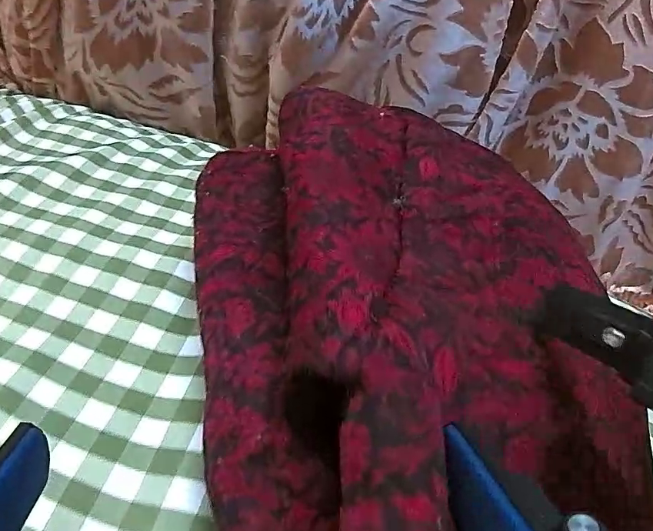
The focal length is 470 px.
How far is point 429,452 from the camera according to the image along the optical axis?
0.099 meters

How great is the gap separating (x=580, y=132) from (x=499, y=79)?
105 mm

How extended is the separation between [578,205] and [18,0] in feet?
2.069

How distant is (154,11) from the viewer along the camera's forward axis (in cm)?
37.9

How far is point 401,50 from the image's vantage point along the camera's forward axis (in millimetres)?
377

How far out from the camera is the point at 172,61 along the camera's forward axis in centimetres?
41.5

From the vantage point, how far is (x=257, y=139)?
0.461 meters

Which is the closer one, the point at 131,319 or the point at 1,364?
the point at 1,364

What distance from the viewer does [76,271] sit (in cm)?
24.7

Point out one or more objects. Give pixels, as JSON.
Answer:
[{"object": "folded red garment", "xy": [393, 335]}]

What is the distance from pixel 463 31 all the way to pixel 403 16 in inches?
2.03

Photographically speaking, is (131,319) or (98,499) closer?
(98,499)

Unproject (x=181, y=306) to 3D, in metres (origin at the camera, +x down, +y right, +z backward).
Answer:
(0.022, -0.078, -0.246)

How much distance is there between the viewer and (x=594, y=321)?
0.420 ft

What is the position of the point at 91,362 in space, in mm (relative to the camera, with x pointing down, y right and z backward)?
(45, -109, -199)

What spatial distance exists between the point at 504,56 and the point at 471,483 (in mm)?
390

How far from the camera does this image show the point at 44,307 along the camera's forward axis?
218 millimetres

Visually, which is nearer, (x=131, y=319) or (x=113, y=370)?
(x=113, y=370)
